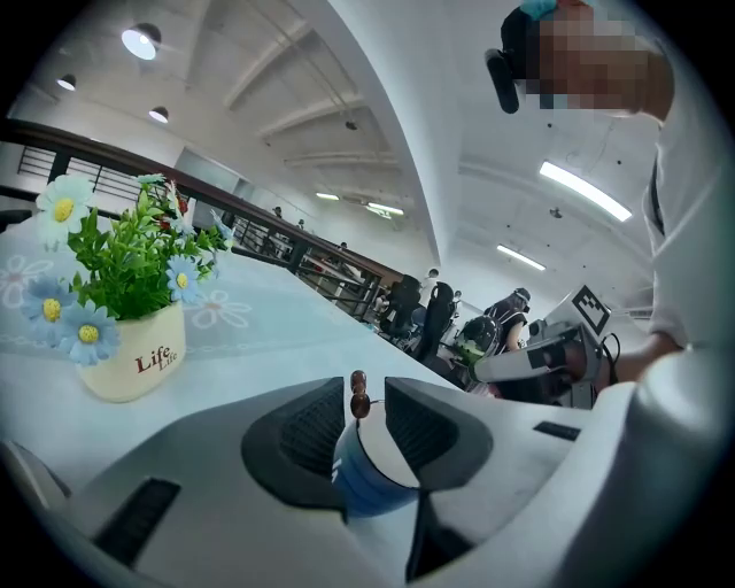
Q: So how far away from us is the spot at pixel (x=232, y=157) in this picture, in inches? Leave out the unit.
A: 167.2
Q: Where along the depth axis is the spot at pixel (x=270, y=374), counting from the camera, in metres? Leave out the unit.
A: 0.229
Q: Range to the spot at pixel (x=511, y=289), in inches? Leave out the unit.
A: 188.5
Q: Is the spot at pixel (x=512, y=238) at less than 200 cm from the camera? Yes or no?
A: no
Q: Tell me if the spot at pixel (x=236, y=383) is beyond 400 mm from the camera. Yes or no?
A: no
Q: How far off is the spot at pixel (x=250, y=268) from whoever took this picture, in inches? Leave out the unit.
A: 25.5
